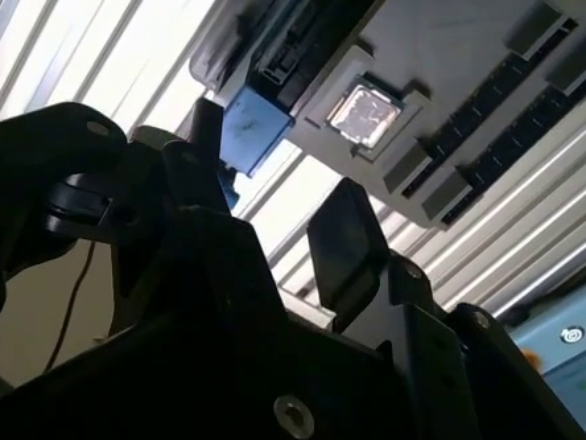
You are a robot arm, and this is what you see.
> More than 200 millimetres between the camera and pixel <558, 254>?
yep
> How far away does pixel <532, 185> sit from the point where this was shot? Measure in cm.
37.3 centimetres from the camera.
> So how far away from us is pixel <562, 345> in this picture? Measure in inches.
Estimated at 16.4 inches.
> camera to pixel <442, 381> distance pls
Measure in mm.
It's about 86 millimetres away.
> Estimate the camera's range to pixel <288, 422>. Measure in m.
The camera is 0.065 metres from pixel <288, 422>.
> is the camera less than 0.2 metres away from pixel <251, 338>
yep
